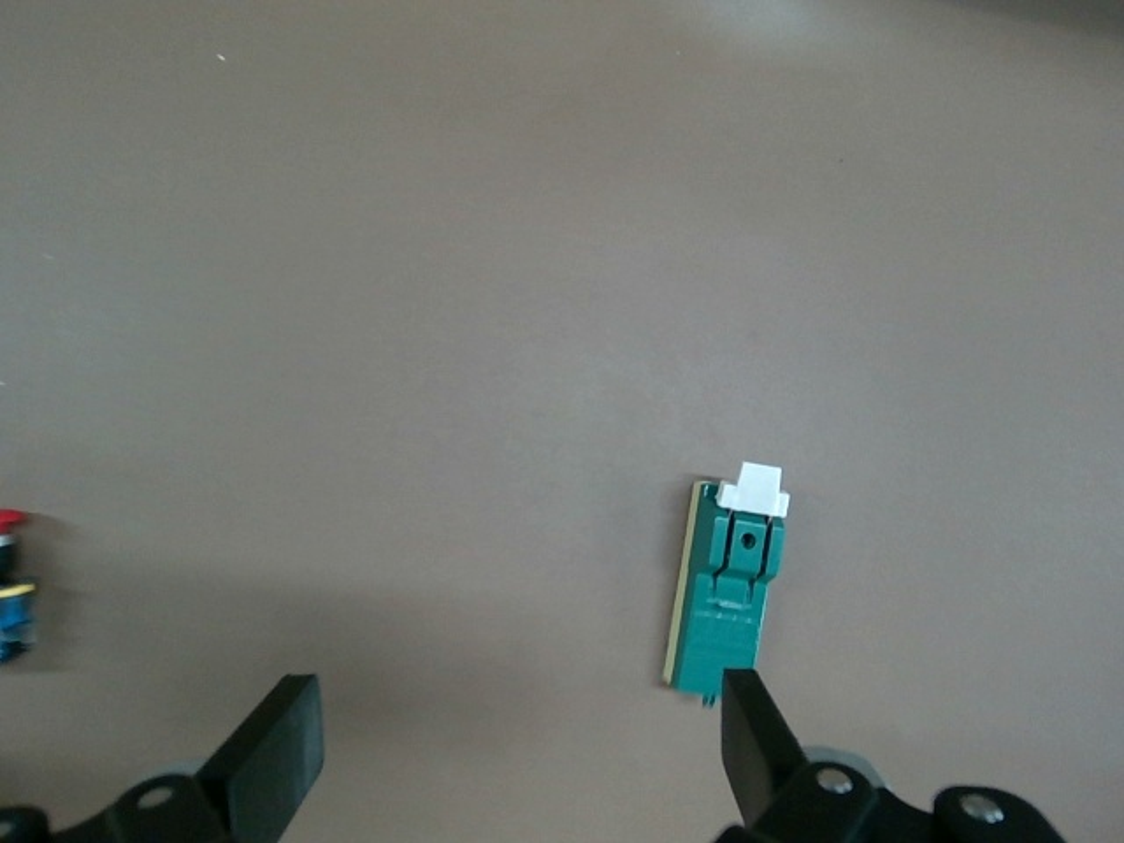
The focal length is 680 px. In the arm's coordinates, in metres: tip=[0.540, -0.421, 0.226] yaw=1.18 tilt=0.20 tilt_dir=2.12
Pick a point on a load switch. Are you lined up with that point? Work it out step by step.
Load switch: at (729, 589)
Where the gripper would land: (504, 565)
Offset right in the image ≈ 0.122 m
Offset up in the image ≈ -0.013 m
Image right, in the arm's axes = (cos(yaw), sin(yaw)) = (cos(1.18), sin(1.18)) = (0.381, 0.925)
Image up, in the arm's axes = (-sin(yaw), cos(yaw)) = (-0.925, 0.381)
Move = offset right × image right + offset up × image up = 0.122 × (0.381, 0.925) + (-0.013) × (-0.925, 0.381) = (0.059, 0.108) m
Goal = tip + move = (0.540, -0.421) + (0.059, 0.108) = (0.599, -0.313) m
Distance to move = √(0.059² + 0.108²) = 0.123 m
Lined up (within 0.02 m)? 0.123 ≥ 0.02, so no
